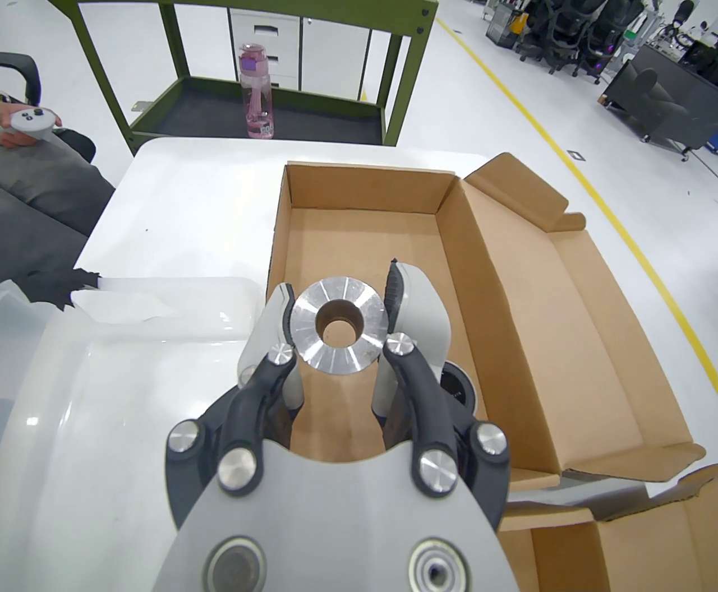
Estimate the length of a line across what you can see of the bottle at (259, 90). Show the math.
Actual size ≈ 7.6 cm
Endpoints: (242, 93), (271, 89)
Size in the image = √((271 − 242)² + (93 − 89)²) = 29 px
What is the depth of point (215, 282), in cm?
19.1
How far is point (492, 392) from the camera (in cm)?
24.6
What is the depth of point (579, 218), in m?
0.396
